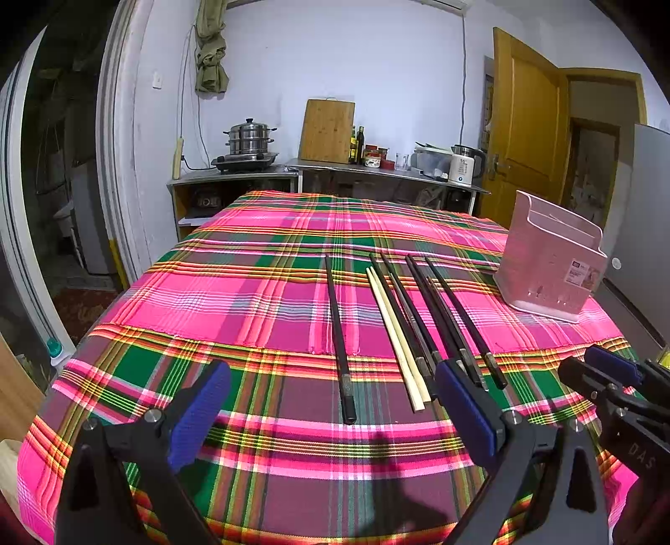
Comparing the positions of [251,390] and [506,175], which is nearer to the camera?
[251,390]

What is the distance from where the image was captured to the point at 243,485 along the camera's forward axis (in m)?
0.106

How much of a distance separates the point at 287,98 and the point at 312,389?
69.36 inches

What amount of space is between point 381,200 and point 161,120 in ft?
4.609

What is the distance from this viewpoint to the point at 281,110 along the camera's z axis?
1.367 meters

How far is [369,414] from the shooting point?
0.509 ft

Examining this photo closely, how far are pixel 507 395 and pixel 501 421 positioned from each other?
0.142 m

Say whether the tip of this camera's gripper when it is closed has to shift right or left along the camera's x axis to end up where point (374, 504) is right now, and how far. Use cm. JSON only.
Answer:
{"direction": "right", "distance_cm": 2.4}

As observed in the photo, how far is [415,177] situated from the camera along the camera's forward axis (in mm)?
1215

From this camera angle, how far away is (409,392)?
170 mm

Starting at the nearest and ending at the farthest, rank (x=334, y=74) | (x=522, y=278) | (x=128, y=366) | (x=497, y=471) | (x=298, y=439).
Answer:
(x=497, y=471) < (x=298, y=439) < (x=128, y=366) < (x=522, y=278) < (x=334, y=74)

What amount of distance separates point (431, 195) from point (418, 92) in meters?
0.757

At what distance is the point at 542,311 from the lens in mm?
256

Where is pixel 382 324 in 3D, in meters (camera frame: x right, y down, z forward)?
(0.048, 0.033, 0.236)

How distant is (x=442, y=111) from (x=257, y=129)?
124.9 cm

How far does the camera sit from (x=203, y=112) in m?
1.301

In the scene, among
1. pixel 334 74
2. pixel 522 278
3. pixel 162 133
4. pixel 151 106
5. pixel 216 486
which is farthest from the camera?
pixel 334 74

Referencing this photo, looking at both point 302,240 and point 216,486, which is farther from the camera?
point 302,240

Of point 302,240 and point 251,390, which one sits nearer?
point 251,390

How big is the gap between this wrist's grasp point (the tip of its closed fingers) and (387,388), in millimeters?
71

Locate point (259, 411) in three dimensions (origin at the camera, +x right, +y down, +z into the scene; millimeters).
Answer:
(-47, 80, 150)

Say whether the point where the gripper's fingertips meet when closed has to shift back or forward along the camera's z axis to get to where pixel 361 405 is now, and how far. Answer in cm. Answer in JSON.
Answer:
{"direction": "forward", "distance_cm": 3.1}

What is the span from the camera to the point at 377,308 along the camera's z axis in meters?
0.257

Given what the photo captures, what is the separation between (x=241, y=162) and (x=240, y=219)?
35.20 inches

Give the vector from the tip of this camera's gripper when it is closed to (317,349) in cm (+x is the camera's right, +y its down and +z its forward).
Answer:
(-1.1, 1.4, 7.2)

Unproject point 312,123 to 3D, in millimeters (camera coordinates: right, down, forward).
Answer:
(-117, -1052, 1401)

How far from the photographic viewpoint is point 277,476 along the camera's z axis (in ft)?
0.374
